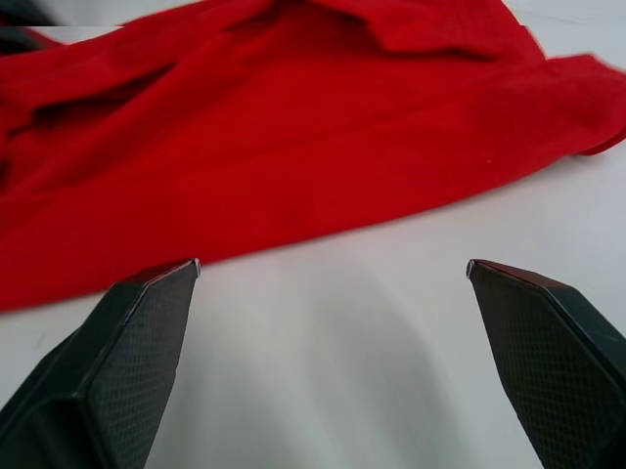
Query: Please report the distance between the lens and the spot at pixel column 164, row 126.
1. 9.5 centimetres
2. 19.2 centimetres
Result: 2
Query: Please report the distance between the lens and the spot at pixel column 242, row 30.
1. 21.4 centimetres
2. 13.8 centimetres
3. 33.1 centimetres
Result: 1
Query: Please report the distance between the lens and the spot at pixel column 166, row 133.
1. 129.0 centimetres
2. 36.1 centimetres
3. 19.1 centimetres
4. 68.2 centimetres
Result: 3
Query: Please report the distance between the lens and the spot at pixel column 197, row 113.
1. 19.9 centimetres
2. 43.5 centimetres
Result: 1
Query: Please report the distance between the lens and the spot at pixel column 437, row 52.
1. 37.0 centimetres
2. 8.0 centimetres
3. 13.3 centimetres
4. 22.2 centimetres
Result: 4
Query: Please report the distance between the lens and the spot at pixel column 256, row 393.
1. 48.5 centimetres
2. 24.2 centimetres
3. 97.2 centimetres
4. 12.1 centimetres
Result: 4
